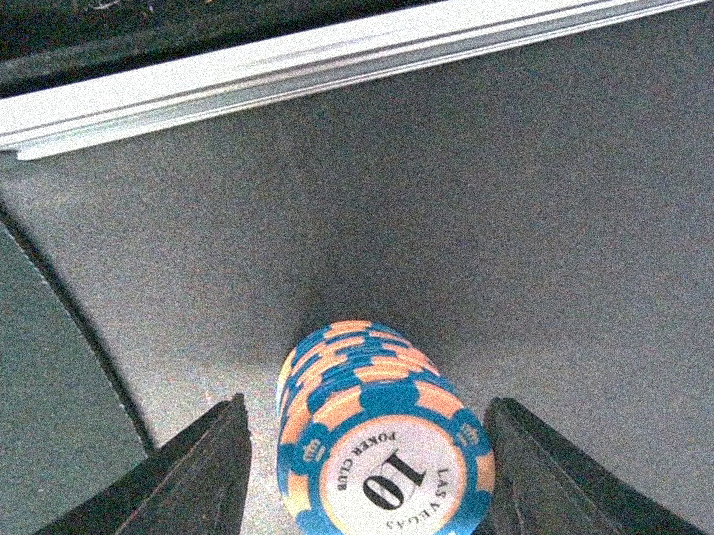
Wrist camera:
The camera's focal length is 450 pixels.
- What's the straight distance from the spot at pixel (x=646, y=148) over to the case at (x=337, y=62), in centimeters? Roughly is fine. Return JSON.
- {"estimate_cm": 8}
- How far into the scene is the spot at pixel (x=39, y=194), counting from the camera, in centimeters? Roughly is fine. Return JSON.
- {"estimate_cm": 10}
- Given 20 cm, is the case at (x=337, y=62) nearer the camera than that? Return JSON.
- {"estimate": true}
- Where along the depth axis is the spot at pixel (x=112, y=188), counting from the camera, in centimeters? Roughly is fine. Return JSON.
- {"estimate_cm": 10}
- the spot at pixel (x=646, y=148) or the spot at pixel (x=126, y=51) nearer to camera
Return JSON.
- {"estimate": "spot at pixel (x=126, y=51)"}
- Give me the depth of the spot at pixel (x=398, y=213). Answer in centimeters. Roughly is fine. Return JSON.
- {"estimate_cm": 11}
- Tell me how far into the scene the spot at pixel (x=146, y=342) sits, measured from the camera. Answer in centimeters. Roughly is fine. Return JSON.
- {"estimate_cm": 11}
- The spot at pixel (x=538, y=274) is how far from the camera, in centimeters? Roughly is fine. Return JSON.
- {"estimate_cm": 11}
